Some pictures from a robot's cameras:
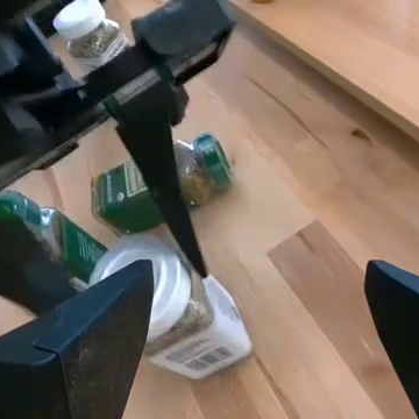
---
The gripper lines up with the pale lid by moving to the left.
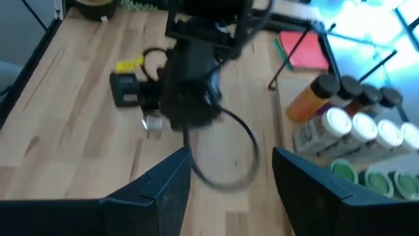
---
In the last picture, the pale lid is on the right.
